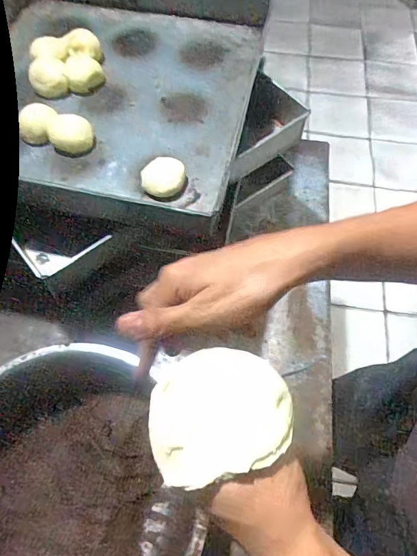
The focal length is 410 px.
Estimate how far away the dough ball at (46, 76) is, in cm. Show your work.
Opposite edges: (49, 58), (49, 99)
Physical size: about 6.5 cm
Size in pixels = 99 - 58 = 41 px
Distance from the camera = focal length * physical size / size in pixels = 410 * 6.5 / 41 = 65.0 cm
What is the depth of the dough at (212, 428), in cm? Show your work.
Opposite edges: (148, 419), (293, 419)
Physical size: about 8.9 cm
Size in pixels = 293 - 148 = 145 px
Distance from the camera = focal length * physical size / size in pixels = 410 * 8.9 / 145 = 25.2 cm
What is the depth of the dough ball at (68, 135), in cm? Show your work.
Opposite edges: (47, 135), (94, 135)
Physical size: about 6.7 cm
Size in pixels = 94 - 47 = 47 px
Distance from the camera = focal length * physical size / size in pixels = 410 * 6.7 / 47 = 58.4 cm
